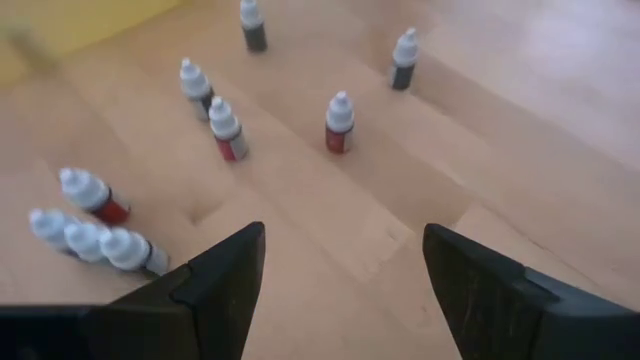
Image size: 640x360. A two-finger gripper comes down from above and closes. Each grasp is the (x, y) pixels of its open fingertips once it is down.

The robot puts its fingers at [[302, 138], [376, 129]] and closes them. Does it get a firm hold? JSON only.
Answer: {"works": true}

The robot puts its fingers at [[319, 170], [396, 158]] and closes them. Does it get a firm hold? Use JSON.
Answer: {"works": false, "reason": "misses"}

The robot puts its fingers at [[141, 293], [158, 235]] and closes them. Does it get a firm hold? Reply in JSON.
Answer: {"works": true}

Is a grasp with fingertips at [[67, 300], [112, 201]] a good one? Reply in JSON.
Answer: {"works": false, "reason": "blocked"}

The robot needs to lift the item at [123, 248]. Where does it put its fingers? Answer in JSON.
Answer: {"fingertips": [[54, 280], [172, 231]]}

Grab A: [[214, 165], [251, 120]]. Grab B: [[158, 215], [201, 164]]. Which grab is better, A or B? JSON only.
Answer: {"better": "A", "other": "misses"}

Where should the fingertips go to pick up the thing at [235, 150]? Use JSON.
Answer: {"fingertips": [[203, 153], [260, 131]]}

